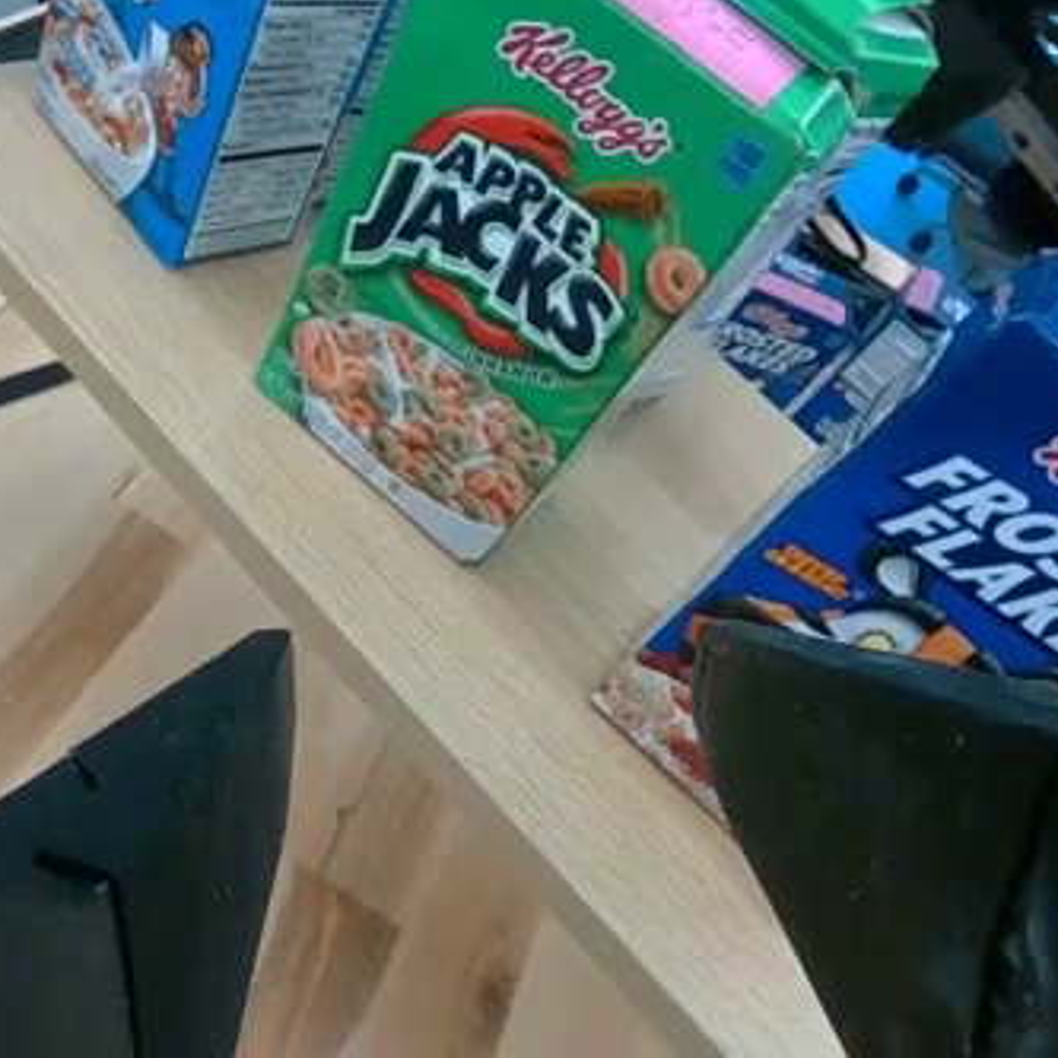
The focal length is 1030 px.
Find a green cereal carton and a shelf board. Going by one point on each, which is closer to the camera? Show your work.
Green cereal carton: at (602, 135), depth ≈ 17.9 cm
Shelf board: at (474, 649), depth ≈ 22.7 cm
Comparison: 17.9 < 22.7
Closer to the camera: green cereal carton
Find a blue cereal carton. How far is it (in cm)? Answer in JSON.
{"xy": [214, 7], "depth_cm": 22.0}
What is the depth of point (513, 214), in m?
0.19
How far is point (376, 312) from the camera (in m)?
0.22
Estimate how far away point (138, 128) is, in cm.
25.1
